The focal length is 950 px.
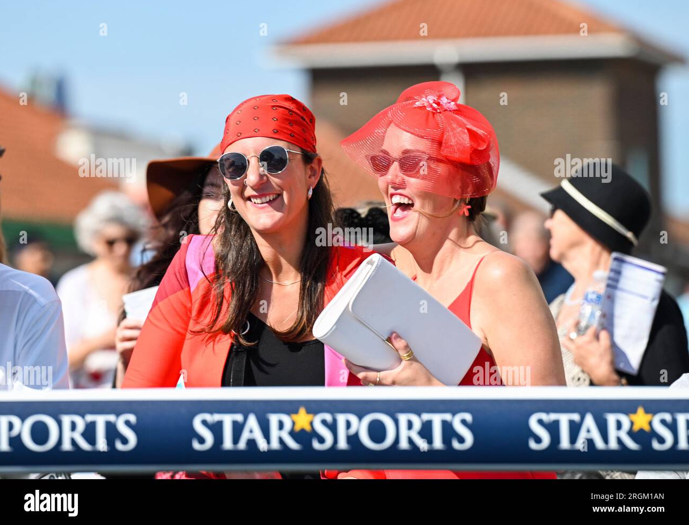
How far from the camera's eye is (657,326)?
12.2 ft

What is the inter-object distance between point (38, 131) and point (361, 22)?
8.39 meters

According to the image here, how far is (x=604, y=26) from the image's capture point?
74.3 ft

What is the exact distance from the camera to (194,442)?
2.63 meters

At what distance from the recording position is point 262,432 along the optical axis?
2.63 metres

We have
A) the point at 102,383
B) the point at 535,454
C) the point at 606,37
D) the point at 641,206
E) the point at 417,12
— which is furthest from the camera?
the point at 417,12

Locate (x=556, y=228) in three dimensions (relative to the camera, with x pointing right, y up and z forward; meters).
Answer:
(0.94, 0.15, 4.22)

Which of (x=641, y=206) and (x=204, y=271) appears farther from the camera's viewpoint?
(x=641, y=206)

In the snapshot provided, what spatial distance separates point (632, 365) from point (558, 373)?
39.9 inches

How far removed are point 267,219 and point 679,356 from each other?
5.69 ft

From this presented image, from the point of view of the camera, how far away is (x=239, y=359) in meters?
2.93

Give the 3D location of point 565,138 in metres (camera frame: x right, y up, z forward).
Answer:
(5.40, 3.03, 23.25)

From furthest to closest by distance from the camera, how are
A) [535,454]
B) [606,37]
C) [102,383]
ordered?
[606,37] → [102,383] → [535,454]

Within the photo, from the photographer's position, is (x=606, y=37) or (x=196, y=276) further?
(x=606, y=37)

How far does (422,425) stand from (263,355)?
0.59 metres

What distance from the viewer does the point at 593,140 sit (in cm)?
2282

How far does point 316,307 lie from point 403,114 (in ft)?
2.23

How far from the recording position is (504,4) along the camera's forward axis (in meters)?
24.8

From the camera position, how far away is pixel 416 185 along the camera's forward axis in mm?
2926

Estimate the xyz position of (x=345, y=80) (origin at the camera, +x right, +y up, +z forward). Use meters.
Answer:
(0.03, 4.41, 23.05)

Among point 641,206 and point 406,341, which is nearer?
point 406,341

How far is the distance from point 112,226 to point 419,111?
4097mm

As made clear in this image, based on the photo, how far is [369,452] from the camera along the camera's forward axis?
264 cm
